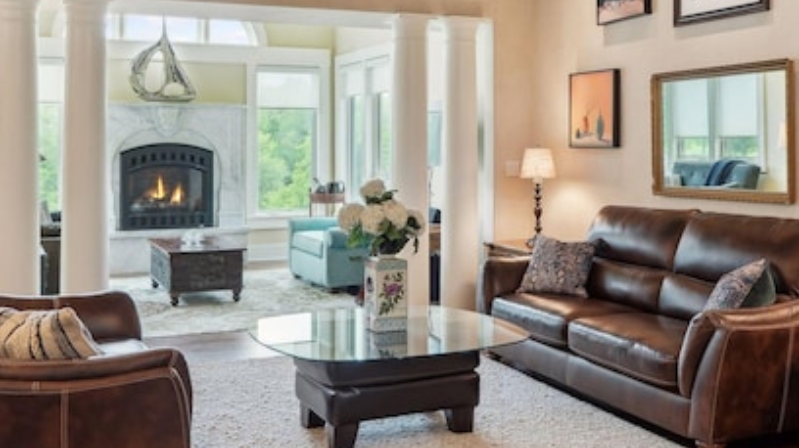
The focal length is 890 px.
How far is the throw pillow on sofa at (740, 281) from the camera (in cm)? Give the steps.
Edge pixels: (705, 303), (776, 295)
Actual span: about 35.8 cm
Span in pixels = sqrt((776 - 705)^2 + (303 - 295)^2) = 71 px
Distance from the camera = focal length * actual span / span in pixels = 890 * 35.8 / 71 = 448.8 cm
